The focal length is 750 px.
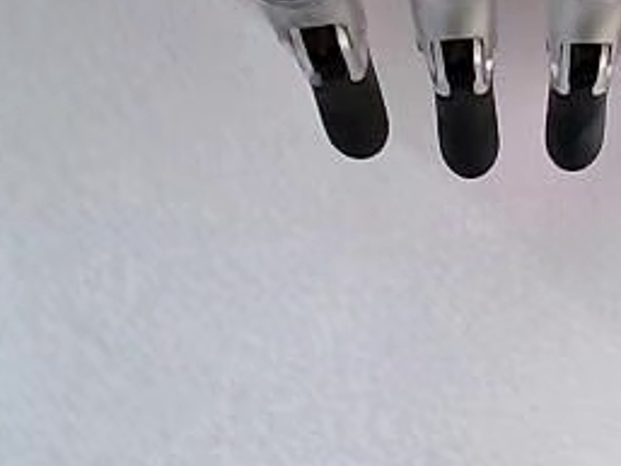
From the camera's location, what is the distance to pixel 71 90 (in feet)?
2.329

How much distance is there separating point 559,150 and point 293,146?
21.44 inches

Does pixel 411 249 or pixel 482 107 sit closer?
pixel 482 107

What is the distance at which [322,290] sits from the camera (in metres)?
0.650

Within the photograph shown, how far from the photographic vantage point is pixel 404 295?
26.27 inches

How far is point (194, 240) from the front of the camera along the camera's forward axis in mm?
650

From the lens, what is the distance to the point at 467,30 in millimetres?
165

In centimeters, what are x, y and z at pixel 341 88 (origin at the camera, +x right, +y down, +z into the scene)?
(0.7, -2.9, 16.2)

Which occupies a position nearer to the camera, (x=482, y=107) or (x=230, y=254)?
(x=482, y=107)

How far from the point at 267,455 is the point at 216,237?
190 millimetres

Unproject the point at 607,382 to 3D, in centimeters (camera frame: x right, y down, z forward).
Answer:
(27.8, 13.8, 67.0)

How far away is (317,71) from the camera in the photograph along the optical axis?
6.27 inches

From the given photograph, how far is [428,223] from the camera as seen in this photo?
2.375 feet

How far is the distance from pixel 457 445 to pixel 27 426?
12.03 inches

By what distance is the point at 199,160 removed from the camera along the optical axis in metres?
0.699

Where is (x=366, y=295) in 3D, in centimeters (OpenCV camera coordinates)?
(4.7, 5.3, 65.7)

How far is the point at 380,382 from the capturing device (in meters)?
0.611

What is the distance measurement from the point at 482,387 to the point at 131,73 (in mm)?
405

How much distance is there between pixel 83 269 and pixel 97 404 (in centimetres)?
10.9

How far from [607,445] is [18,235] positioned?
0.502m
